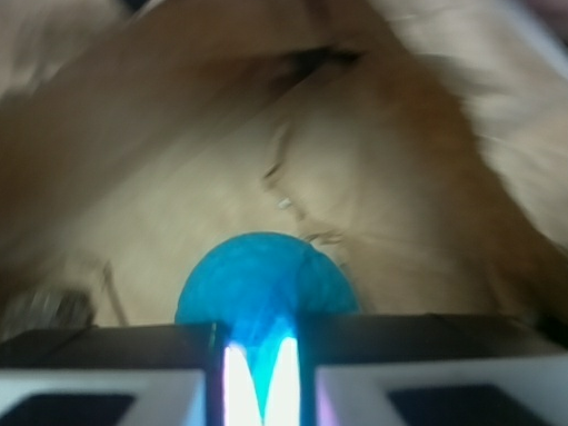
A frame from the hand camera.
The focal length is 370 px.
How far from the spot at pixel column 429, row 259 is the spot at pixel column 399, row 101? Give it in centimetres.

7.7 cm.

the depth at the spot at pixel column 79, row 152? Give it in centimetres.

16.1 cm.

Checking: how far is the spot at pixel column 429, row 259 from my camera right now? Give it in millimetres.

179 mm.

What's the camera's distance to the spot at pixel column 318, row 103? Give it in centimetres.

18.8 cm.

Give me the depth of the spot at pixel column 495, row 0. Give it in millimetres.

76 mm.

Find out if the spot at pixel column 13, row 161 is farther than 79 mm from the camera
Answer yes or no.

Yes.

